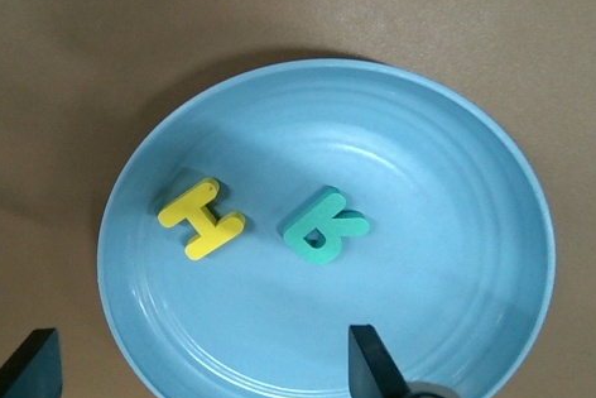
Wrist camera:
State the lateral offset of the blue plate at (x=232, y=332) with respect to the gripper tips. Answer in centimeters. right: 0.9 centimeters
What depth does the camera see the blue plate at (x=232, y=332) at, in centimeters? approx. 24.6 centimeters
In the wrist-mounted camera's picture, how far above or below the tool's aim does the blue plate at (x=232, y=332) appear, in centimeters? down: 3.9 centimeters
